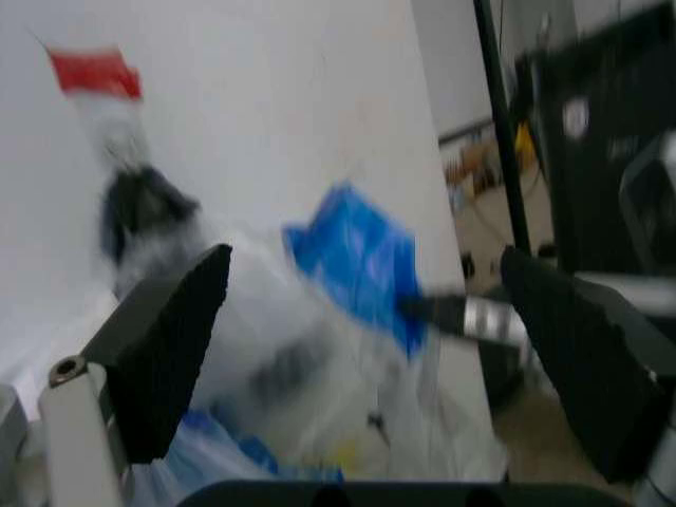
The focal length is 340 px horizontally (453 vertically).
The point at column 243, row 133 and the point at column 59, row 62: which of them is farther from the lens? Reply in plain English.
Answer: The point at column 243, row 133.
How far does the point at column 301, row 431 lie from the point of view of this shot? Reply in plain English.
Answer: 314 mm, roughly.
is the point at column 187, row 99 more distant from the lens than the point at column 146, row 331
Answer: yep
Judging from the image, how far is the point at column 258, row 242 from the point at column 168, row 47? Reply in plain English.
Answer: Roughly 161 mm.
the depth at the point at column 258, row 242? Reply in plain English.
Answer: Maybe 345 mm.
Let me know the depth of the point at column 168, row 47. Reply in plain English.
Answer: I'd estimate 321 mm.
